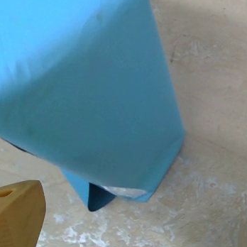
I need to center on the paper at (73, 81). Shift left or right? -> Left, I think.
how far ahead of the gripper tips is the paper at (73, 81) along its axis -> About 0.018 m.
